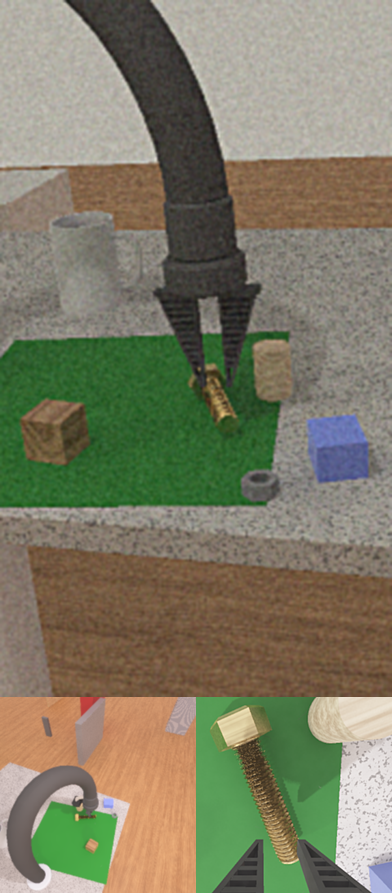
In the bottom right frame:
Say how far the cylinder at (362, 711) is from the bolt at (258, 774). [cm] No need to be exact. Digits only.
6
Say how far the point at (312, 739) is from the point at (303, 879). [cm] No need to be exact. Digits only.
12
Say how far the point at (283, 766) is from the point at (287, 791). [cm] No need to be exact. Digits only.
2
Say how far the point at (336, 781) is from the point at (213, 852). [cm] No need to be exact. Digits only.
11
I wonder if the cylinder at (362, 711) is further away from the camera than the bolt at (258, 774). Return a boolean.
False
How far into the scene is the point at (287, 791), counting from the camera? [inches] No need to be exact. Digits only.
5
